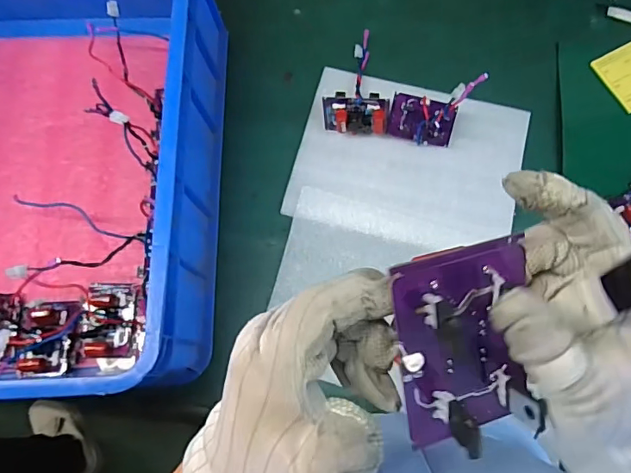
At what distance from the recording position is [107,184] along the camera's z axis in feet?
2.511

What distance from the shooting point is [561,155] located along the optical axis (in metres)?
0.706

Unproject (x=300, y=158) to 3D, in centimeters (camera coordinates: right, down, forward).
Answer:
(-2.0, -12.0, 74.9)

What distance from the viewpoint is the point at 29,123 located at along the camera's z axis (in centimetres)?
79.8

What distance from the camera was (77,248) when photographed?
741 mm

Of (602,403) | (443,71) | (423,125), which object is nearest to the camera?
(602,403)

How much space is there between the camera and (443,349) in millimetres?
213

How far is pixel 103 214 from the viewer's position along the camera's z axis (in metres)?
0.754

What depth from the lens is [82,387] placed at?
1.620 ft

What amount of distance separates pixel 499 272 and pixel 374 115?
0.544 metres

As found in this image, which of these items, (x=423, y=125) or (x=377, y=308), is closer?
(x=377, y=308)

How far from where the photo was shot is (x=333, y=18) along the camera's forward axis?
82.5cm

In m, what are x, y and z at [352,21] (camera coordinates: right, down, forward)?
(0.065, -0.368, 0.818)

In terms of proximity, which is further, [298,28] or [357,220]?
[298,28]

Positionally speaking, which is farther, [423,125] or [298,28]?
[298,28]

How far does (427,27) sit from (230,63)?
0.340m

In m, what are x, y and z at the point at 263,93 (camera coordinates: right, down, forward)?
(-0.083, -0.236, 0.807)

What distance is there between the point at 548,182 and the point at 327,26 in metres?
0.722

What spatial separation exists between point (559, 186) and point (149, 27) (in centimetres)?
73.8

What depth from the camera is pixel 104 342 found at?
677mm

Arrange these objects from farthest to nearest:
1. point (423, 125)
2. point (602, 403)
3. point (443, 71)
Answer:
point (443, 71) → point (423, 125) → point (602, 403)

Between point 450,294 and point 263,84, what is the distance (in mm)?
683

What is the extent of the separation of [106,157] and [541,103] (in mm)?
690
